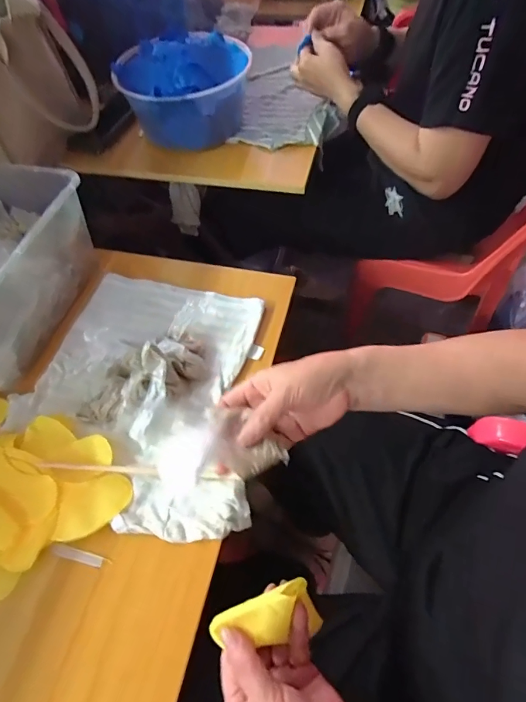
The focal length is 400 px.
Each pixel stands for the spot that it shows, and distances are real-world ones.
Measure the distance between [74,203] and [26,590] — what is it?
1.569 ft

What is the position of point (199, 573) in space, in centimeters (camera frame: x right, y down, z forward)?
(-6.6, 23.3, 41.8)

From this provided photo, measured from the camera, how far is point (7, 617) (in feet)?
1.30

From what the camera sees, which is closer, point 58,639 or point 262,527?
point 58,639

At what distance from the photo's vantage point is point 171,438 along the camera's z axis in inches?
18.47

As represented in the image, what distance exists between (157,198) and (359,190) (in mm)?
624

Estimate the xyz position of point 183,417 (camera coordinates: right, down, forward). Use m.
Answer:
(-0.095, 0.079, 0.475)

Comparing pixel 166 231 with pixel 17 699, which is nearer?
pixel 17 699

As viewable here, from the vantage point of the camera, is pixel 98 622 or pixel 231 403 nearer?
pixel 231 403

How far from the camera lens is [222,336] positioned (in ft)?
1.78

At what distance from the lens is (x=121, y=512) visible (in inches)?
16.67

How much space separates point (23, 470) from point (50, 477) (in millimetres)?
33

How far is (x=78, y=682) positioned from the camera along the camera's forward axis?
37.9 cm

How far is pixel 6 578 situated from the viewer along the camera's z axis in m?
0.40

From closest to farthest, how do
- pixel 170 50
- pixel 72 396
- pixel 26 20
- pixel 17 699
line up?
pixel 17 699 < pixel 72 396 < pixel 26 20 < pixel 170 50

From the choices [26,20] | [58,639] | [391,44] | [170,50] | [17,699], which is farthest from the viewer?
[391,44]

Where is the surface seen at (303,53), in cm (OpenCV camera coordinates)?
(7.1, -51.5, 69.2)

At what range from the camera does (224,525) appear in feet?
1.37

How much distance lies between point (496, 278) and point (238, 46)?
64.7cm

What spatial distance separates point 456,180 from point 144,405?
1.810 feet

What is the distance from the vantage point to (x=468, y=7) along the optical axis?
0.46 metres

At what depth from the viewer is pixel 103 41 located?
86.0 centimetres
